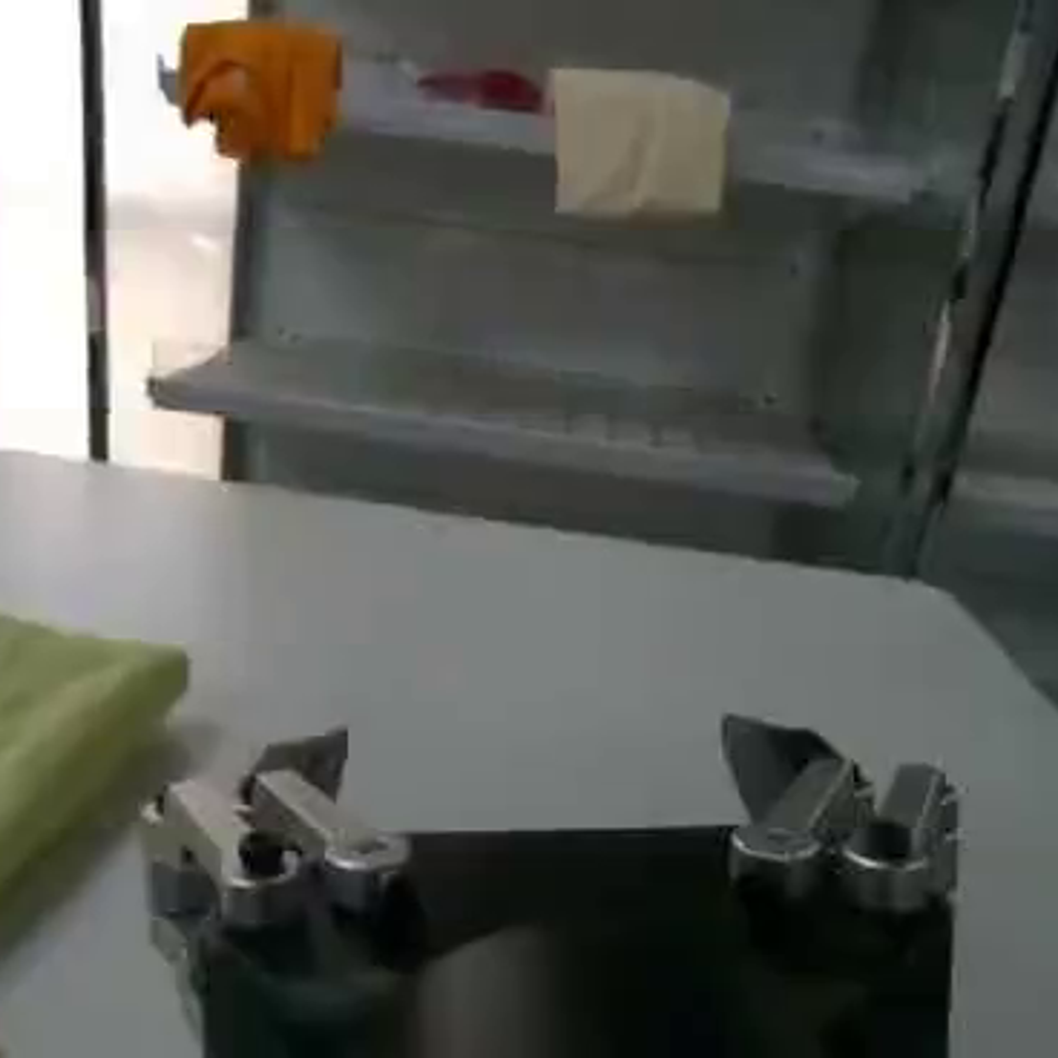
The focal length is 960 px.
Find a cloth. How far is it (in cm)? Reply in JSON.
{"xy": [639, 122], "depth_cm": 107.0}
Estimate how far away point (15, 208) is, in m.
1.768
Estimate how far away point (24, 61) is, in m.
1.679
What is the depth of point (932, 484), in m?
1.079
